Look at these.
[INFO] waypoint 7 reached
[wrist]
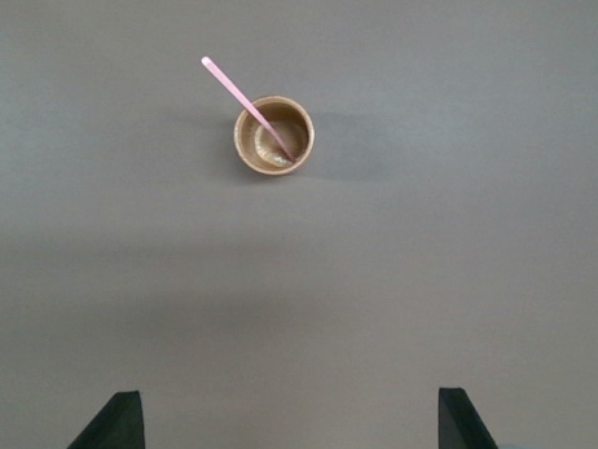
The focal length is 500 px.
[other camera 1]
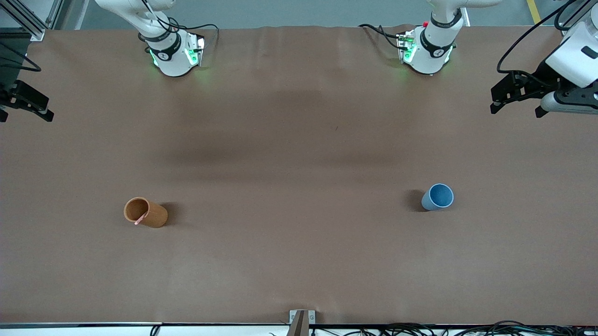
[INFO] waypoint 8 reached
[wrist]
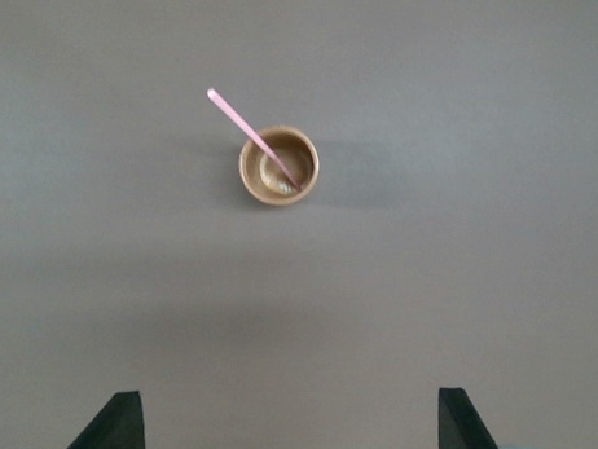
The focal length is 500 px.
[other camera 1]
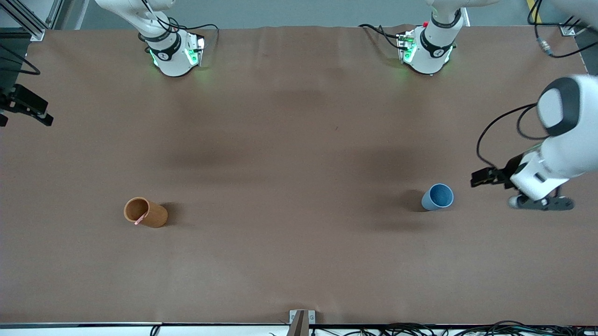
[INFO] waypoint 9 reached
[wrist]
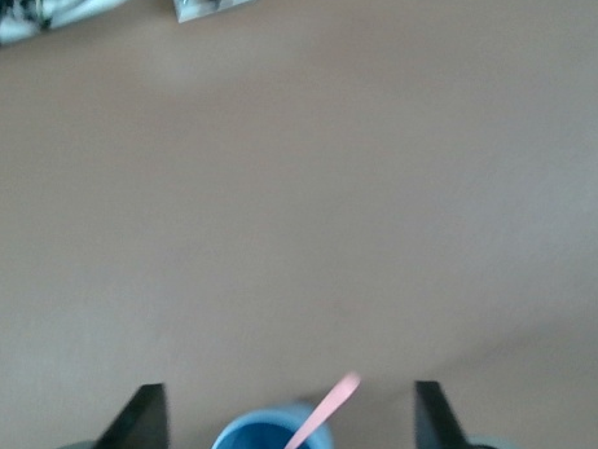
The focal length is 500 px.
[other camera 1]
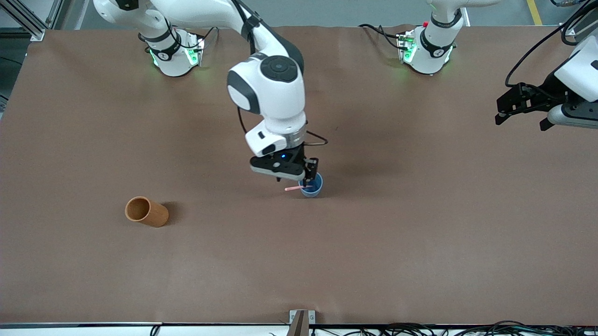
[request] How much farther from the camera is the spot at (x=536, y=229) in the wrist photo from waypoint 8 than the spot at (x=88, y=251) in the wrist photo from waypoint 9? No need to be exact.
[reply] 7 inches
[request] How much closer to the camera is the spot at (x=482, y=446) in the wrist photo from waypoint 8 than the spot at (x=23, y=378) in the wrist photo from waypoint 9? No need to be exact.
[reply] 14 inches
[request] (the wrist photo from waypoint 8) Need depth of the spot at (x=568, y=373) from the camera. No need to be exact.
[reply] approx. 25 inches
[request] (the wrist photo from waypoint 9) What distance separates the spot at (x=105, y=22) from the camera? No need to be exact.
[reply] approx. 20 inches
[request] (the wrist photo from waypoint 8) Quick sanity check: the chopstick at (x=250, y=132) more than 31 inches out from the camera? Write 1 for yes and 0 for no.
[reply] 0
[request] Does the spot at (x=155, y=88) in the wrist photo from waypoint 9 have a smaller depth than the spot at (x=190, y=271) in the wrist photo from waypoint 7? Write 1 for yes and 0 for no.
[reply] 1
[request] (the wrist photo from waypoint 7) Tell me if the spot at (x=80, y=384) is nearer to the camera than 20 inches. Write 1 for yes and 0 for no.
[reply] 0
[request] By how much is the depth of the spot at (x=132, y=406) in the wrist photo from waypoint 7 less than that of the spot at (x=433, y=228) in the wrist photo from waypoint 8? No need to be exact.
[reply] 19 inches
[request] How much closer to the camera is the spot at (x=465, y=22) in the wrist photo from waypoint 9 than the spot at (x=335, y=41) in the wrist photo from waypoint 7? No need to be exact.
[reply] 7 inches
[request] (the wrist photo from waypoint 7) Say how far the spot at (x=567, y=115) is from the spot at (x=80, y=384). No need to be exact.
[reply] approx. 29 inches
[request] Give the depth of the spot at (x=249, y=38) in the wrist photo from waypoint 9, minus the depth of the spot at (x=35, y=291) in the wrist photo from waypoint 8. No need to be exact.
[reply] -8 inches
